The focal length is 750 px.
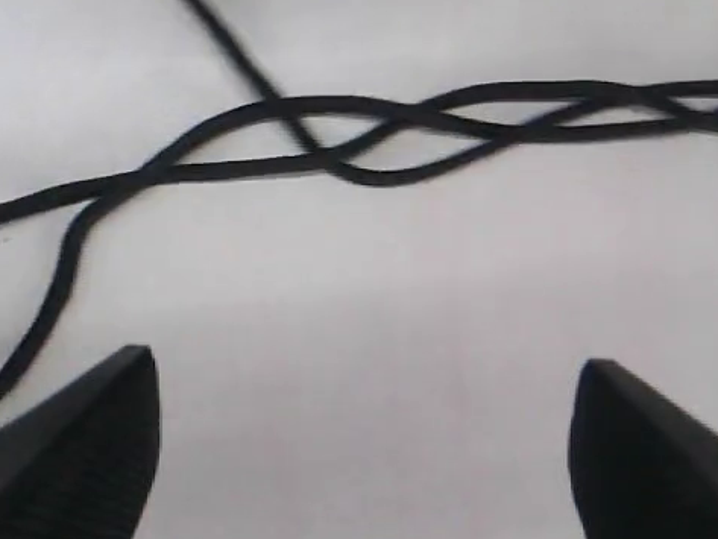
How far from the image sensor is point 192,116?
277 millimetres

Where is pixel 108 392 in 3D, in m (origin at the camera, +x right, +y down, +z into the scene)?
(-0.033, 0.016, 0.099)

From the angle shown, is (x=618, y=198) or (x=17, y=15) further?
(x=618, y=198)

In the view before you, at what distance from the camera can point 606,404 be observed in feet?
0.35

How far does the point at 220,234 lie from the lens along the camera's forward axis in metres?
0.28

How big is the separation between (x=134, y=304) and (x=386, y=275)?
0.323 feet

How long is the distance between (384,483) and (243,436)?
2.45 inches

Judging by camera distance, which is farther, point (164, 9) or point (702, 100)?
point (702, 100)

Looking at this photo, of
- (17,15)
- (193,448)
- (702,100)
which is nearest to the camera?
(17,15)

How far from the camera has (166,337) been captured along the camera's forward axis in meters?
0.28

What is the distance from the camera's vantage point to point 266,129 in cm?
28.5

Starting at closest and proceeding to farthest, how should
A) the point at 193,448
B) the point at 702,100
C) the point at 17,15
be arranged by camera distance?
the point at 17,15 → the point at 193,448 → the point at 702,100

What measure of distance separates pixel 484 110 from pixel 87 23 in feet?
0.52

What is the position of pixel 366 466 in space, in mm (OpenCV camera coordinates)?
(3, 80, 311)

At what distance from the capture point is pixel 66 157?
268mm

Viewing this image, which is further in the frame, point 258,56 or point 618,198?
point 618,198

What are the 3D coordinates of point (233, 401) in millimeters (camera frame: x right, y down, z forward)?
(-49, 51, 294)

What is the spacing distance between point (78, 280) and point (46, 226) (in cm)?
2.2

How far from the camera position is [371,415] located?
0.31m

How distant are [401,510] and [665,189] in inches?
7.06

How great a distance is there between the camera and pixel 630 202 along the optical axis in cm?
32.8

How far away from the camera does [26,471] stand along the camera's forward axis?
79 millimetres
